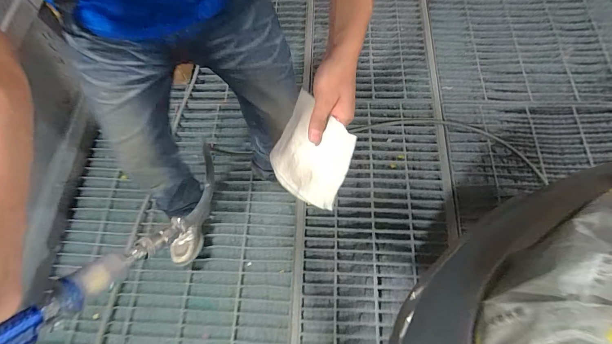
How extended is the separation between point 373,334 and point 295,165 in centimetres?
85.5

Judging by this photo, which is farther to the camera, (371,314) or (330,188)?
(371,314)

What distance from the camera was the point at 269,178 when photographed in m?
1.091

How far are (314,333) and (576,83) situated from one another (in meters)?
1.507

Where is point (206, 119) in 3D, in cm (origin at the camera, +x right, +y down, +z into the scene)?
(-43.9, -23.3, 138.3)

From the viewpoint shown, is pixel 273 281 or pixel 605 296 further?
pixel 273 281

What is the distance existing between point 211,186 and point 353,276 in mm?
651

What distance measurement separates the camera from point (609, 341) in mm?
332

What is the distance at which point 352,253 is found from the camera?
115.2cm

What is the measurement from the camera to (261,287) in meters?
1.094

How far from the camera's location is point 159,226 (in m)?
1.197

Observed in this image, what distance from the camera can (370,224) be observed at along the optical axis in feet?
3.873

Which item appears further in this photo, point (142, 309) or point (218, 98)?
point (218, 98)

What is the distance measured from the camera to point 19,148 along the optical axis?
29.9cm

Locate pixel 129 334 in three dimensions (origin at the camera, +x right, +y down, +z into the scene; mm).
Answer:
(-592, 543, 1052)

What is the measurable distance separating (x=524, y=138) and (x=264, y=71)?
1.225 meters

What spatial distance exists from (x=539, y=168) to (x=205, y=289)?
1.331m

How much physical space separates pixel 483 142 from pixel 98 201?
1.549 metres

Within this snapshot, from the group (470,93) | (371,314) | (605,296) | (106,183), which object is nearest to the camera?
(605,296)

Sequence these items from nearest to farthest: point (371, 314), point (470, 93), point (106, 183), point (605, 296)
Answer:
1. point (605, 296)
2. point (371, 314)
3. point (106, 183)
4. point (470, 93)

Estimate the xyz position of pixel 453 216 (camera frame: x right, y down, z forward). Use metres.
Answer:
(0.550, 0.165, 1.174)

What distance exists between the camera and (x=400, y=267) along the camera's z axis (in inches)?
44.29

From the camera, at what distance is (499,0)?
156.8cm
